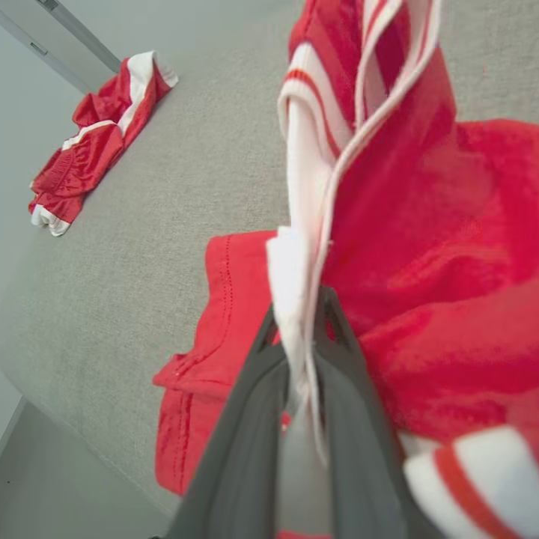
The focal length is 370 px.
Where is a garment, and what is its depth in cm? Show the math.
Position in the image: (113, 111)
Endpoints: (32, 221), (156, 55)
Apparent span = sqrt((156 - 32)^2 + (221 - 55)^2) = 207 px
Real span: about 26.6 cm
Distance = focal length * real span / apparent span = 370 * 26.6 / 207 = 47.5 cm
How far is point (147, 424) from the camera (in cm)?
24.4
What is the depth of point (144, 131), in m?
0.429
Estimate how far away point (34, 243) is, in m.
0.489
